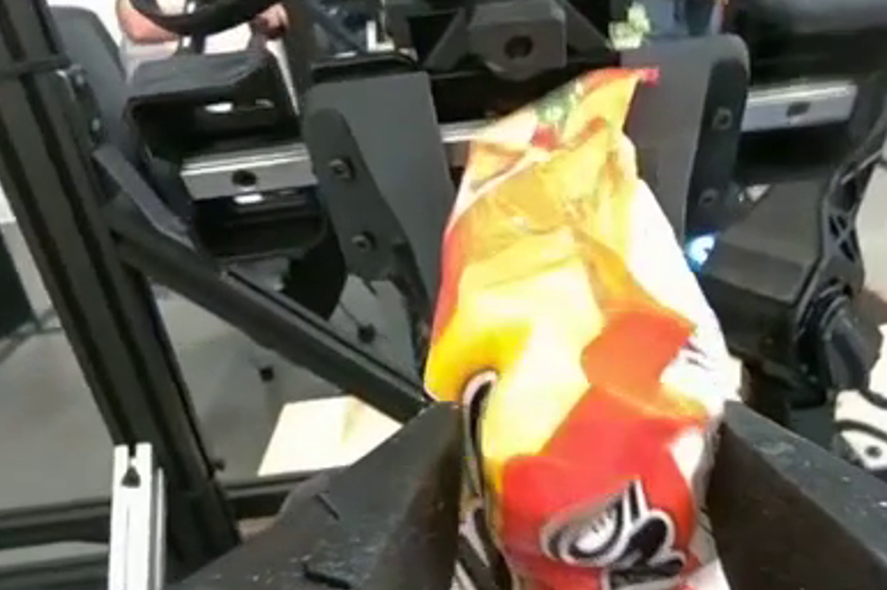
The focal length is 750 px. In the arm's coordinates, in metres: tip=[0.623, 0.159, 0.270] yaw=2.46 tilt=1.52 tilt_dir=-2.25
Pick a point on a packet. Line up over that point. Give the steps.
Packet: pixel (567, 342)
Spot straight below the gripper: (599, 439)
Error right in the image ≈ -0.003 m
Error up in the image ≈ -0.008 m (measured parallel to the ground, though from here the point appears above the landing spot)
Image right, in the arm's axes = (cos(yaw), sin(yaw)) = (cos(2.46), sin(2.46)) = (-0.777, 0.630)
Image up, in the arm's axes = (-sin(yaw), cos(yaw)) = (-0.630, -0.777)
Move = error right * image right + error up * image up = -0.003 * (-0.777, 0.630) + (-0.008) * (-0.630, -0.777) = (0.007, 0.004) m
New position = tip + move = (0.623, 0.159) + (0.007, 0.004) = (0.630, 0.163) m
Length of the move = sqrt(0.007^2 + 0.004^2) = 0.008 m
Lined up already (within 0.02 m)? 0.008 < 0.02, so yes
